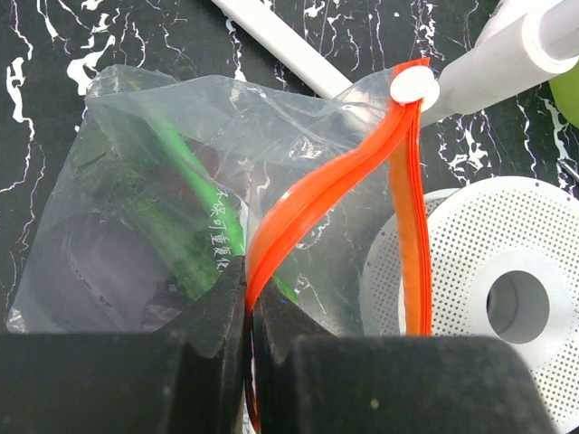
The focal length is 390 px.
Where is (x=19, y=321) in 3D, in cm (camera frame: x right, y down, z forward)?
(-20.4, 7.9, 27.6)

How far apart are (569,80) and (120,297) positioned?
0.440 meters

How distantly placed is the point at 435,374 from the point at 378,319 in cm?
29.6

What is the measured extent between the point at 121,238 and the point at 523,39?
272mm

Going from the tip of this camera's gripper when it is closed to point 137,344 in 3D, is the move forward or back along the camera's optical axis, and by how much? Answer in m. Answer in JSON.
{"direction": "back", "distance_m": 0.117}

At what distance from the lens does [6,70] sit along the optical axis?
0.287 meters

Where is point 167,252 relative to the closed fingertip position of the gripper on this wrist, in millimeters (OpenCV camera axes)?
(-73, 7, 131)

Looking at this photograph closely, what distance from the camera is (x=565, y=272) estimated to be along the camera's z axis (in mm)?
318

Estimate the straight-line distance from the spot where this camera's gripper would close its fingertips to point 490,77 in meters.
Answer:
0.166

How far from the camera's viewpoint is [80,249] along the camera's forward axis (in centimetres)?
28.7

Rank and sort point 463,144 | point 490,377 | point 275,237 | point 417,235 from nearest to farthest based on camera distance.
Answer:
point 490,377
point 275,237
point 417,235
point 463,144

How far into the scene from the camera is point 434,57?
0.384 m

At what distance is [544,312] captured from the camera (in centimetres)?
31.8

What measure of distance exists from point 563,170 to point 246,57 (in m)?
0.329

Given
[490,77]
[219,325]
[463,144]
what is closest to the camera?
[219,325]

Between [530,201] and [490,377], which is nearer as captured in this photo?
[490,377]

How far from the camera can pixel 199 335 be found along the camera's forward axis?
0.245 ft

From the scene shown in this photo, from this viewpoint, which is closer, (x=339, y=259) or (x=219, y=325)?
(x=219, y=325)

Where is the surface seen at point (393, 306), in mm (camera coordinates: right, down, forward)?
(75, 64, 289)

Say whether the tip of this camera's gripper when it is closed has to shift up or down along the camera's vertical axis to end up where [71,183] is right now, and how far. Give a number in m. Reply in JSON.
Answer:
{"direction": "up", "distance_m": 0.045}

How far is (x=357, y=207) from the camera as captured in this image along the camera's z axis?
0.352 meters

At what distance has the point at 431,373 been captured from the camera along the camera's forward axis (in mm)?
32

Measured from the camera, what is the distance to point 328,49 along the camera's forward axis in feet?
1.173

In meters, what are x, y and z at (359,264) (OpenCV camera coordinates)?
(0.060, 0.042, 0.348)

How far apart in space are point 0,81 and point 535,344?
459 mm

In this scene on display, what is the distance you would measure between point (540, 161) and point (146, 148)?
372 mm

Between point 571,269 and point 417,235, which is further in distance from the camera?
point 571,269
